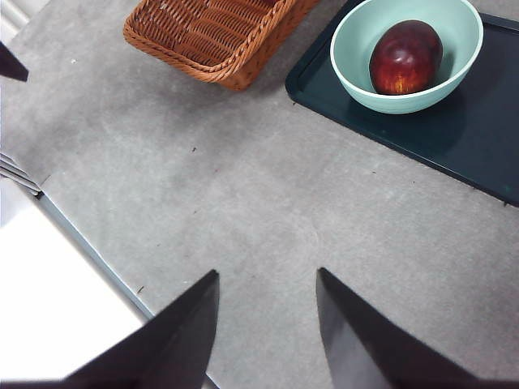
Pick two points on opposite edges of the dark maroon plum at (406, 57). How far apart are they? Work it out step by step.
True size ≈ 5.6 cm
Edges: (371, 57), (440, 57)
Size in the image = 440 - 371 = 69 px
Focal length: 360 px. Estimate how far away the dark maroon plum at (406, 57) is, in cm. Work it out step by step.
Depth = focal length × true size / size in the image = 360 × 5.6 / 69 = 29.2 cm
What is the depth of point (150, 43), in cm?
40.8
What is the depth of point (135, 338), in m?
0.08
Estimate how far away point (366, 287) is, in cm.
29.3
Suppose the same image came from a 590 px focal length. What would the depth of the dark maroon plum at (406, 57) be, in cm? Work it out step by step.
Depth = focal length × true size / size in the image = 590 × 5.6 / 69 = 47.9 cm
